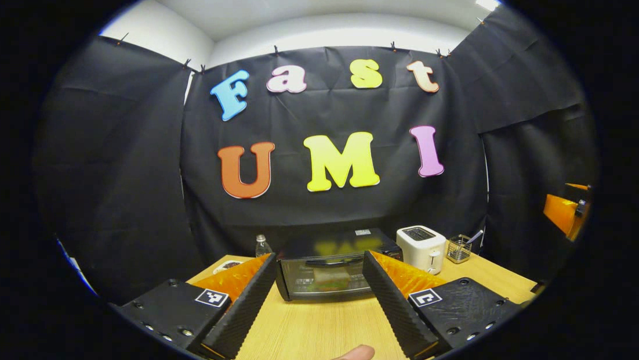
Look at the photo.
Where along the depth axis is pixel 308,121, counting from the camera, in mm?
851 millimeters

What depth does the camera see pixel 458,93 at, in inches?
31.2 inches

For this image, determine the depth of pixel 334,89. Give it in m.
0.851 meters

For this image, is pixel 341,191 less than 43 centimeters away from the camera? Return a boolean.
False

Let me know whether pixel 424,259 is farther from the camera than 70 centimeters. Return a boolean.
False

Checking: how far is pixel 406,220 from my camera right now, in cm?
78.8 centimeters

